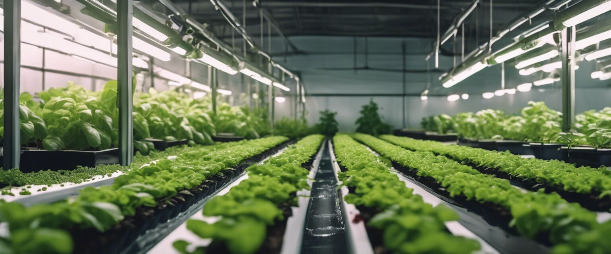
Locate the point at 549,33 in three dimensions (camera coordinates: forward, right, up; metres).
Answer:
(3.31, 2.42, 0.93)

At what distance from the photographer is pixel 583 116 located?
5.33 metres

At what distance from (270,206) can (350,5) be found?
7.37m

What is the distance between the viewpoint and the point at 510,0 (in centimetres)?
805

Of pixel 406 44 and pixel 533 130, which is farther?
pixel 406 44

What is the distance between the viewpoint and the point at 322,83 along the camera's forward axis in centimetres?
1274

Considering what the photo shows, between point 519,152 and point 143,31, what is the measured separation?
443cm

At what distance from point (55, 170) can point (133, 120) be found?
2.61 ft

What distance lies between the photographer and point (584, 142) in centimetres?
310

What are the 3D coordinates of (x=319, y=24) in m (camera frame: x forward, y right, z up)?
(10.70, 0.44, 3.31)

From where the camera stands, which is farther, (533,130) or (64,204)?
(533,130)

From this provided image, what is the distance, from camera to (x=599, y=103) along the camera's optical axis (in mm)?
11844

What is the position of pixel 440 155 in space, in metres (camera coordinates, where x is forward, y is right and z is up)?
(3.12, 1.26, -0.27)

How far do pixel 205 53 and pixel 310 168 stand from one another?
1.74 m

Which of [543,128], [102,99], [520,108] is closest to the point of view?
[102,99]

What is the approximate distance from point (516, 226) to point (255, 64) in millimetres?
4687

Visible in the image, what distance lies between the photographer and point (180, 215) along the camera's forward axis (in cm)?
173

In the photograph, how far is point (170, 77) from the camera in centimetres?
610

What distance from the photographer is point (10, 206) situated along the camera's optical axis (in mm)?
822

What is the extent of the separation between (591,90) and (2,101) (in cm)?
1550

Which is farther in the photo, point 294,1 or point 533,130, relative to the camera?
point 294,1

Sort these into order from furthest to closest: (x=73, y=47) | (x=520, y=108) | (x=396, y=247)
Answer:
(x=520, y=108) > (x=73, y=47) > (x=396, y=247)

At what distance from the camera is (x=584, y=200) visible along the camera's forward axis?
1.57 meters
